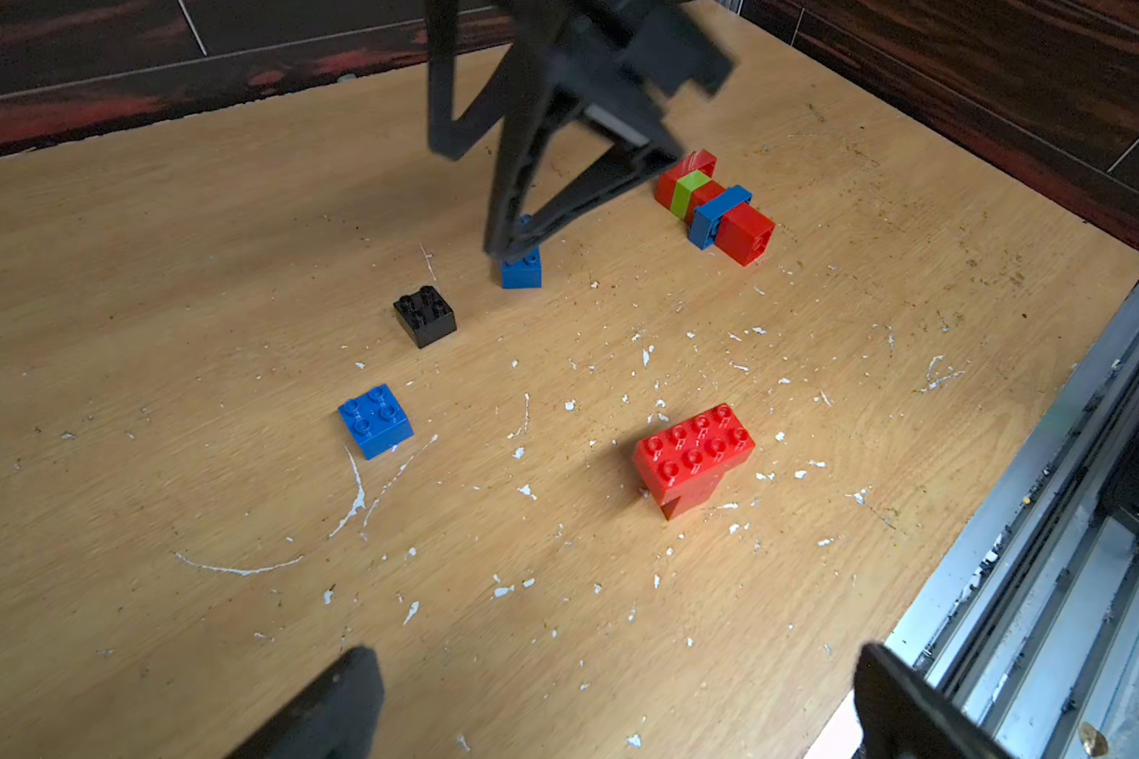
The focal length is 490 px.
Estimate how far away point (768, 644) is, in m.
0.278
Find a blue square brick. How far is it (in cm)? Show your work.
Location: (375, 418)
Opposite edges: (362, 396), (391, 447)
Apparent size = √((391 − 362)² + (447 − 396)²) = 59 px
True size ≈ 3.6 cm
Distance = focal length × true size ÷ apparent size = 490 × 3.6 ÷ 59 = 29.9 cm
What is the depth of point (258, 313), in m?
0.354
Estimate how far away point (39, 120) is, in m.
0.413
